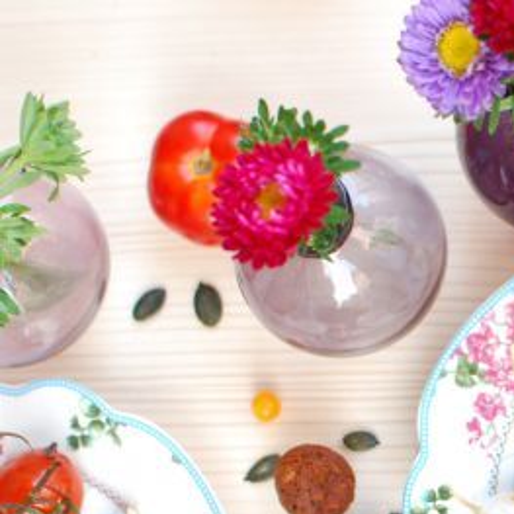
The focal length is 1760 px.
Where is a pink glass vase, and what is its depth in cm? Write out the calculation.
Pixel: (358, 268)
Edges: (286, 341), (430, 196)
Size in pixels = √((430 - 286)² + (341 - 196)²) = 204 px
True size ≈ 7.8 cm
Distance from the camera = focal length · true size / size in pixels = 1760 · 7.8 / 204 = 67.3 cm
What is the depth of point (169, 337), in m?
0.736
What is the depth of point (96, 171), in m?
0.739
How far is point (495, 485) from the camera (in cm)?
69.6
